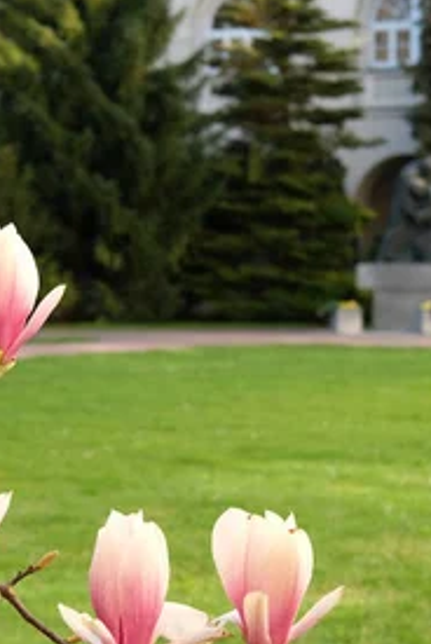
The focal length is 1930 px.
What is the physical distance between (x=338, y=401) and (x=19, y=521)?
7.36 m

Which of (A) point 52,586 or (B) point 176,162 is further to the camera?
(B) point 176,162

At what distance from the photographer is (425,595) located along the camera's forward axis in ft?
23.8

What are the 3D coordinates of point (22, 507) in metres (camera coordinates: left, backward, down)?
(0.93, -9.26, 0.89)

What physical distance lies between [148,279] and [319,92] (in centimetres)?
436

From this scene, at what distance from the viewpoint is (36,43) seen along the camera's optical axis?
31888mm

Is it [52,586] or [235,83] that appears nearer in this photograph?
[52,586]

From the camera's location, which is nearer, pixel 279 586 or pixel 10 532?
pixel 279 586

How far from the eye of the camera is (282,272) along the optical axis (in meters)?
33.1

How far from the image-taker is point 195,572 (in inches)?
298

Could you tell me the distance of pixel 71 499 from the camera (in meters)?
9.48

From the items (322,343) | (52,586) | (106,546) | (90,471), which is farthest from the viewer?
(322,343)

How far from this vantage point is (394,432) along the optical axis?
44.1ft

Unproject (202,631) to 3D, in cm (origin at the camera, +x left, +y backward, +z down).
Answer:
(1, -124, 20)

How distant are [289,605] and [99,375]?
17.0 meters

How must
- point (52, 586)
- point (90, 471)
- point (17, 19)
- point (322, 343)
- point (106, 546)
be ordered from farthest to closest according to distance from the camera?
point (17, 19) > point (322, 343) > point (90, 471) > point (52, 586) > point (106, 546)

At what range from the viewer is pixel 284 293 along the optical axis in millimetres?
32915

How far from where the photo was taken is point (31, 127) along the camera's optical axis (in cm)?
3207

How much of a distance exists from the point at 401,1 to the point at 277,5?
5.24 metres

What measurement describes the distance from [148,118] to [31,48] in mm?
2290

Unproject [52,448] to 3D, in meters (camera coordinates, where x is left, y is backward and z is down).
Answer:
(1.01, -11.91, 0.78)

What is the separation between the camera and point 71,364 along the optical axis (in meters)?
20.0

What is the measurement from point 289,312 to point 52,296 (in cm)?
3155
